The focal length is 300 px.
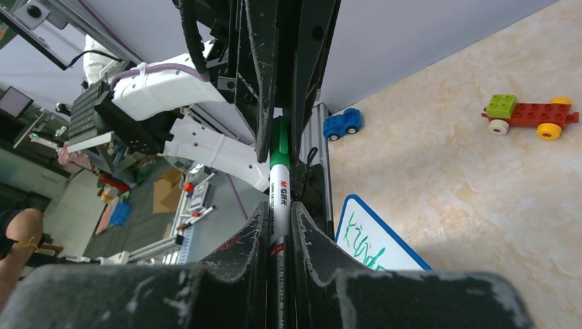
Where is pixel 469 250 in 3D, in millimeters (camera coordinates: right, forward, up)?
(259, 428, -122)

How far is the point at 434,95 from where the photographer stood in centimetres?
60.6

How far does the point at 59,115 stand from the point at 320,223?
3571 mm

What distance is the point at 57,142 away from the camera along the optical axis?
299.3 cm

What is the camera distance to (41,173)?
14.215 ft

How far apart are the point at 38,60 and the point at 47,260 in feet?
9.937

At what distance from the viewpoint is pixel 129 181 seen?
371.3 centimetres

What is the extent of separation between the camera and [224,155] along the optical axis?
51.7 centimetres

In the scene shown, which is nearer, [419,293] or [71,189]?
[419,293]

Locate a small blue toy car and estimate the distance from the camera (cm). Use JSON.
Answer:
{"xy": [342, 124], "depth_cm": 69.6}

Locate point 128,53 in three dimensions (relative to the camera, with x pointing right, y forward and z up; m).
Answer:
(-0.385, 0.697, 0.268)

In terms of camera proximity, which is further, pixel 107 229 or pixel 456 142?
pixel 107 229

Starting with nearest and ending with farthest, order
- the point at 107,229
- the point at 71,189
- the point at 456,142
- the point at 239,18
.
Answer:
the point at 239,18 → the point at 456,142 → the point at 107,229 → the point at 71,189

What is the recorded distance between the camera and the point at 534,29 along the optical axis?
0.543m

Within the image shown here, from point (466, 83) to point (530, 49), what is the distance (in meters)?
0.112

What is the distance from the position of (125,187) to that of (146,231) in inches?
48.37

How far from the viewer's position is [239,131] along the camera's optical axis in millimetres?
891

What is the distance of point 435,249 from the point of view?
17.96 inches
